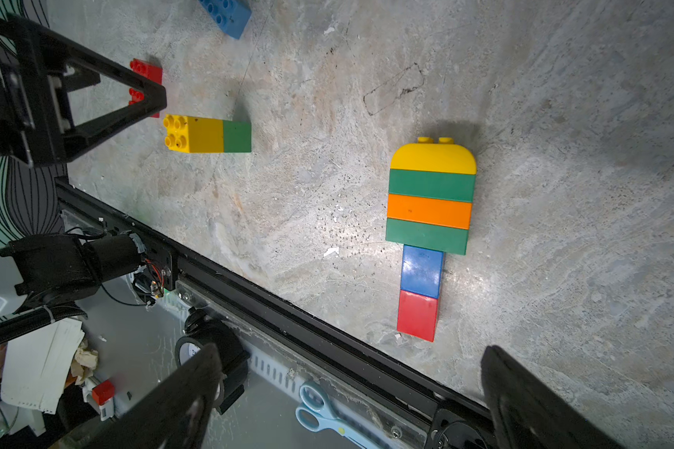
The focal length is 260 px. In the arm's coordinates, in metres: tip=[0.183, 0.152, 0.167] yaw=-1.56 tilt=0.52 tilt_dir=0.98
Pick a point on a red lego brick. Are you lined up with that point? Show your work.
Red lego brick: at (416, 310)
Spot straight below the gripper: (419, 251)
Offset right in the picture ≈ -0.001 m
Offset up in the picture ≈ -0.049 m
Picture right, in the arm's axes = (cos(yaw), sin(yaw)) = (cos(-1.56), sin(-1.56)) = (0.011, -1.000)
Picture up, in the arm's axes = (-sin(yaw), cos(yaw)) = (1.000, 0.011)
Move = offset right × picture right + offset up × picture up = -0.001 × (0.011, -1.000) + (-0.049) × (1.000, 0.011) = (-0.049, 0.000) m
Goal = tip + move = (0.183, 0.152) + (-0.049, 0.000) = (0.134, 0.152) m
Length of the move = √((-0.049)² + 0.000²) = 0.049 m
Lined up (within 0.02 m)? 0.049 ≥ 0.02, so no
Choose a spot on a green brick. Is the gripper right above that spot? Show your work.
Green brick: at (432, 237)
Spot straight below the gripper: (419, 251)
Offset right in the picture ≈ 0.009 m
Offset up in the picture ≈ 0.013 m
Picture right, in the arm's axes = (cos(yaw), sin(yaw)) = (cos(-1.56), sin(-1.56)) = (0.011, -1.000)
Picture up, in the arm's axes = (-sin(yaw), cos(yaw)) = (1.000, 0.011)
Move = offset right × picture right + offset up × picture up = 0.009 × (0.011, -1.000) + 0.013 × (1.000, 0.011) = (0.013, -0.009) m
Goal = tip + move = (0.183, 0.152) + (0.013, -0.009) = (0.196, 0.143) m
Length of the move = √(0.013² + (-0.009)²) = 0.016 m
Lined up (within 0.02 m)? 0.016 < 0.02, so yes
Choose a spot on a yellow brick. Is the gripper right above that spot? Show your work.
Yellow brick: at (193, 133)
Spot straight below the gripper: (419, 251)
Offset right in the picture ≈ -0.208 m
Offset up in the picture ≈ 0.092 m
Picture right, in the arm's axes = (cos(yaw), sin(yaw)) = (cos(-1.56), sin(-1.56)) = (0.011, -1.000)
Picture up, in the arm's axes = (-sin(yaw), cos(yaw)) = (1.000, 0.011)
Move = offset right × picture right + offset up × picture up = -0.208 × (0.011, -1.000) + 0.092 × (1.000, 0.011) = (0.090, 0.209) m
Goal = tip + move = (0.183, 0.152) + (0.090, 0.209) = (0.273, 0.361) m
Length of the move = √(0.090² + 0.209²) = 0.228 m
Lined up (within 0.02 m)? 0.228 ≥ 0.02, so no
